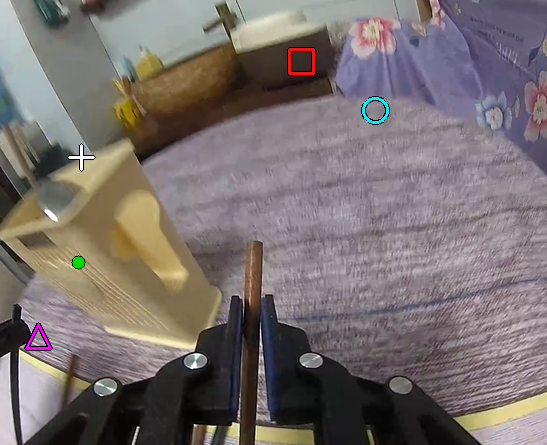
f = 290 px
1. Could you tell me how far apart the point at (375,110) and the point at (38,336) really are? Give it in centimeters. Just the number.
60
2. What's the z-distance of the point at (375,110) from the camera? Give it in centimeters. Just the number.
41
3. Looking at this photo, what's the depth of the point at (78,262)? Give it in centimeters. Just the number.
15
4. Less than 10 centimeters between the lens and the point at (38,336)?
no
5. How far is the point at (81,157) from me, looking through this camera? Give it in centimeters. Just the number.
86
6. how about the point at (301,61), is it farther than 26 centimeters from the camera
yes
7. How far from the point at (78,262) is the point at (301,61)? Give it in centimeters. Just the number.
64
